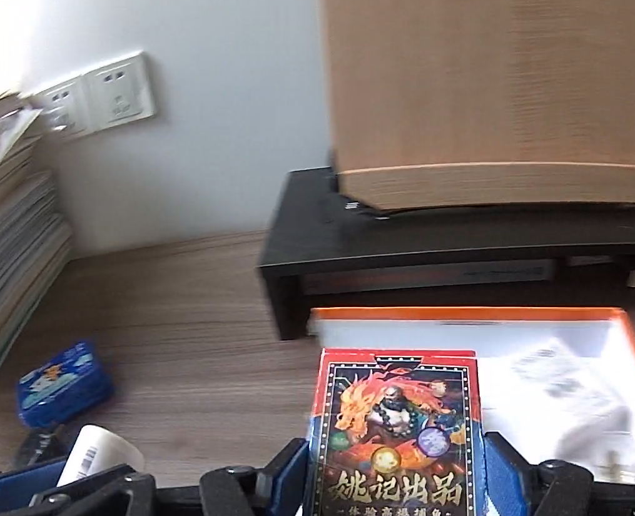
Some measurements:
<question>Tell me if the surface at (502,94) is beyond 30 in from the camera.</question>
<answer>no</answer>
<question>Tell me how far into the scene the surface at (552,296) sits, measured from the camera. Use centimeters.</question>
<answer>39.0 cm</answer>
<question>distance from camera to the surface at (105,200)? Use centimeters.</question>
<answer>58.8 cm</answer>
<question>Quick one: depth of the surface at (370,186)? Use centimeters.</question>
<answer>38.3 cm</answer>
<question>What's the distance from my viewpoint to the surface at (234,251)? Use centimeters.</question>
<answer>54.8 cm</answer>
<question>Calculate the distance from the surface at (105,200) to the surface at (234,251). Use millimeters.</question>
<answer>210 mm</answer>
